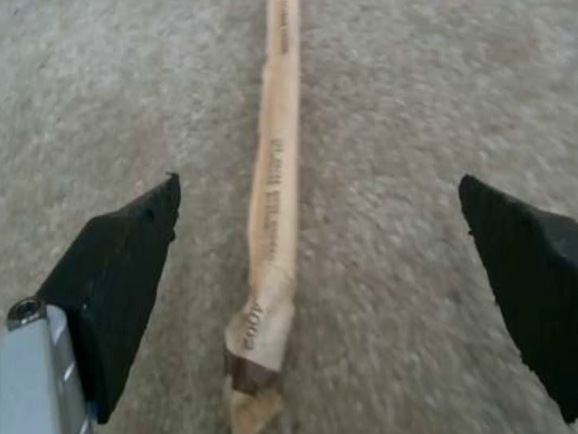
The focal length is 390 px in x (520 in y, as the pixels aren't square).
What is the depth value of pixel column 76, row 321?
0.079 m
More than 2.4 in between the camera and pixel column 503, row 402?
yes
